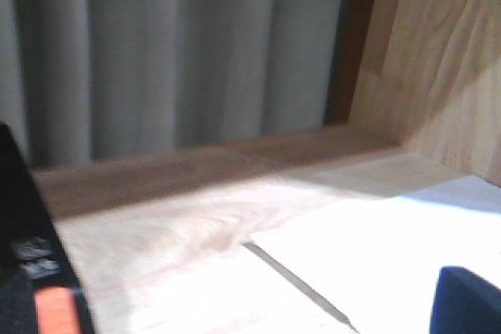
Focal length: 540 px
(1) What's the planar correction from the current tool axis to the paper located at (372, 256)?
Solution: 10.3 cm right; 12.8 cm down
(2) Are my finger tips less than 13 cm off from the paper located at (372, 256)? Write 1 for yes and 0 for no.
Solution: 0
